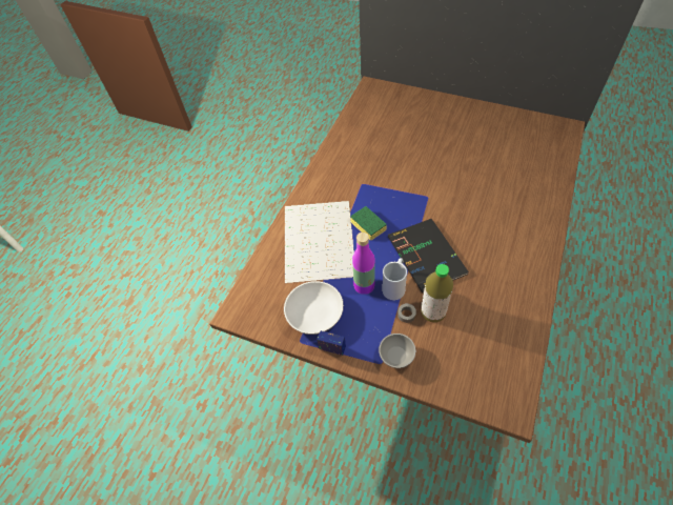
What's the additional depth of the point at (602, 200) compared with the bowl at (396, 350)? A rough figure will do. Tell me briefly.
3 feet farther.
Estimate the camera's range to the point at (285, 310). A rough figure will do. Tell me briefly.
The camera is 4 feet from the point at (285, 310).
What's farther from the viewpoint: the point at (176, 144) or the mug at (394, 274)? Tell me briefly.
Farther: the point at (176, 144)
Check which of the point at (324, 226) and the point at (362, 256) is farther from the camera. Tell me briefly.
The point at (324, 226) lies farther out.
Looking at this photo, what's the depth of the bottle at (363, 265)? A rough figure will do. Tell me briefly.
Roughly 4 feet from the viewpoint.
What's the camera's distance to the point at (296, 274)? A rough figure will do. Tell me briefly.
About 5 feet.
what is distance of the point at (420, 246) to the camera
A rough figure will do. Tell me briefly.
I'd estimate 5 feet.
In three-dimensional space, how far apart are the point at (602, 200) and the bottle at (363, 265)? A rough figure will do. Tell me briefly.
It's about 5 feet.
